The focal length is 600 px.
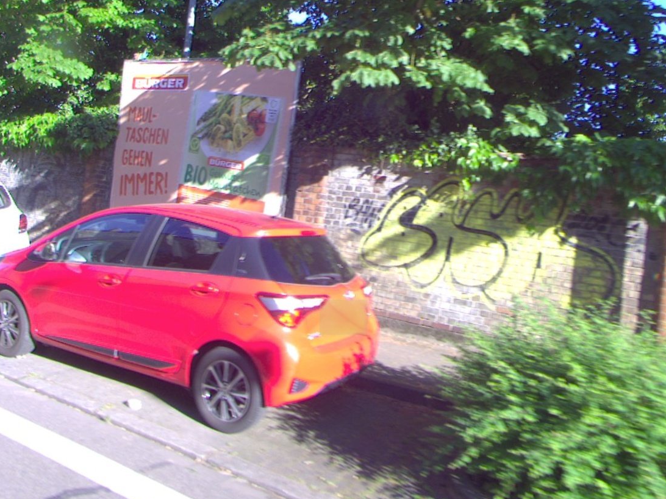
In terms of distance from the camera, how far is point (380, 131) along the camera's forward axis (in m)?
7.85

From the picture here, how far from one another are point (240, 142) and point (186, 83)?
4.93ft

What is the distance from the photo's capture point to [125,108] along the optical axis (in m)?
10.2

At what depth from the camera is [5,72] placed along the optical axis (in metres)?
12.7

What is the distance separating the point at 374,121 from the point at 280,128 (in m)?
1.46

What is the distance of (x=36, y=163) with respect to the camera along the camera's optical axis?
11.3m

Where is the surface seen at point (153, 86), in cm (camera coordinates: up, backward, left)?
(262, -985, 298)

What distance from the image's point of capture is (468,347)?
7139mm

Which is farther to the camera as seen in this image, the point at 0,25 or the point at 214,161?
the point at 0,25

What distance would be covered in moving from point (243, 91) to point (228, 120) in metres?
0.49

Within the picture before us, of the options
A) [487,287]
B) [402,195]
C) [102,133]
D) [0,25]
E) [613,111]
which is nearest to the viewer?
[487,287]

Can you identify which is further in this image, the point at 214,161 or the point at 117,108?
the point at 117,108

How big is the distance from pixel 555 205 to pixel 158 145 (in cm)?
632

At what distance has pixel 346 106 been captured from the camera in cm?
811

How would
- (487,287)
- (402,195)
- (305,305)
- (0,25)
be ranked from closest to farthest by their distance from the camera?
(305,305)
(487,287)
(402,195)
(0,25)

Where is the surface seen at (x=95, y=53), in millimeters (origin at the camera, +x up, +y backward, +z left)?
(3907, -12215, 4910)

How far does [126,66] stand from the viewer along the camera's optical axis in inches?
399

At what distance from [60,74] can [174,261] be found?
7.75 m

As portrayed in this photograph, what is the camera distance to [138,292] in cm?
464

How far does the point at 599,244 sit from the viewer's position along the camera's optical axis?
6487 mm

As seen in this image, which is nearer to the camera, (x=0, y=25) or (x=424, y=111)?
(x=424, y=111)

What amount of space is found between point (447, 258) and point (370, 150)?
1.69 m

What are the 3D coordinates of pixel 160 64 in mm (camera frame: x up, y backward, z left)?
(2965, -9840, 2876)
